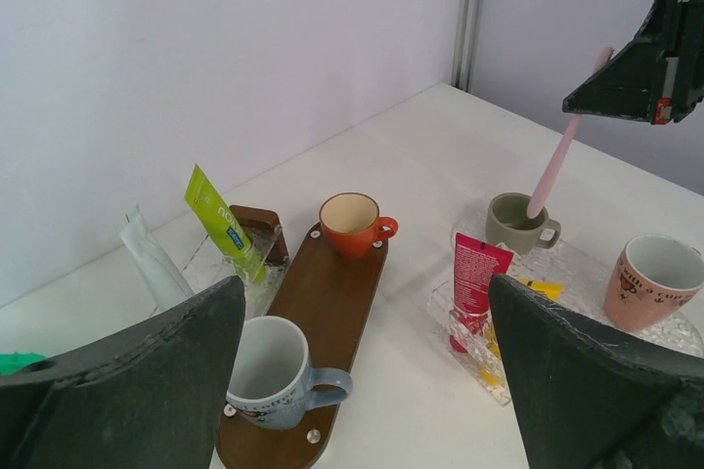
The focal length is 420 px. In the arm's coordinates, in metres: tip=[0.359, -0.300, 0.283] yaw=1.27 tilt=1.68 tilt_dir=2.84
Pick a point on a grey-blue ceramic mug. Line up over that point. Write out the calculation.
Grey-blue ceramic mug: pixel (264, 378)
Where the gripper would land: below the image
Gap right in the image ~ -0.089 m
Gap up in the image ~ 0.064 m
Image right, in the arm's axes = (cos(yaw), sin(yaw)) = (cos(1.27), sin(1.27)) = (0.296, 0.955)
Image up, in the arm's axes = (-sin(yaw), cos(yaw)) = (-0.955, 0.296)
Move = gap right * image right + gap up * image up = -0.089 * (0.296, 0.955) + 0.064 * (-0.955, 0.296) = (-0.087, -0.066) m
Target = tip + move = (0.359, -0.300) + (-0.087, -0.066) = (0.272, -0.366) m
Distance to move = sqrt((-0.087)**2 + (-0.066)**2) = 0.109 m
Lined up before moving (within 0.02 m)? 0.109 >= 0.02, so no
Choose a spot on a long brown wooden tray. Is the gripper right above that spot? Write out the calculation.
Long brown wooden tray: pixel (325, 297)
Where the gripper would land: below the image
Gap right in the image ~ -0.055 m
Gap up in the image ~ 0.182 m
Image right, in the arm's axes = (cos(yaw), sin(yaw)) = (cos(1.27), sin(1.27)) = (0.296, 0.955)
Image up, in the arm's axes = (-sin(yaw), cos(yaw)) = (-0.955, 0.296)
Move = gap right * image right + gap up * image up = -0.055 * (0.296, 0.955) + 0.182 * (-0.955, 0.296) = (-0.190, 0.001) m
Target = tip + move = (0.359, -0.300) + (-0.190, 0.001) = (0.169, -0.299) m
Distance to move = sqrt((-0.190)**2 + 0.001**2) = 0.190 m
Lined up (within 0.02 m)? 0.190 >= 0.02, so no
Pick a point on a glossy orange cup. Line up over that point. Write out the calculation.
Glossy orange cup: pixel (353, 227)
Where the gripper would land: below the image
Gap right in the image ~ -0.025 m
Gap up in the image ~ 0.245 m
Image right, in the arm's axes = (cos(yaw), sin(yaw)) = (cos(1.27), sin(1.27)) = (0.296, 0.955)
Image up, in the arm's axes = (-sin(yaw), cos(yaw)) = (-0.955, 0.296)
Move = gap right * image right + gap up * image up = -0.025 * (0.296, 0.955) + 0.245 * (-0.955, 0.296) = (-0.241, 0.049) m
Target = tip + move = (0.359, -0.300) + (-0.241, 0.049) = (0.118, -0.251) m
Distance to move = sqrt((-0.241)**2 + 0.049**2) = 0.246 m
Lined up before moving (within 0.02 m)? 0.246 >= 0.02, so no
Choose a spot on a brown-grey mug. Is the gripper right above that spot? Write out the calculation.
Brown-grey mug: pixel (514, 230)
Where the gripper would land: below the image
Gap right in the image ~ 0.153 m
Gap up in the image ~ 0.240 m
Image right, in the arm's axes = (cos(yaw), sin(yaw)) = (cos(1.27), sin(1.27)) = (0.296, 0.955)
Image up, in the arm's axes = (-sin(yaw), cos(yaw)) = (-0.955, 0.296)
Move = gap right * image right + gap up * image up = 0.153 * (0.296, 0.955) + 0.240 * (-0.955, 0.296) = (-0.184, 0.217) m
Target = tip + move = (0.359, -0.300) + (-0.184, 0.217) = (0.175, -0.083) m
Distance to move = sqrt((-0.184)**2 + 0.217**2) = 0.285 m
Lined up (within 0.02 m)? 0.285 >= 0.02, so no
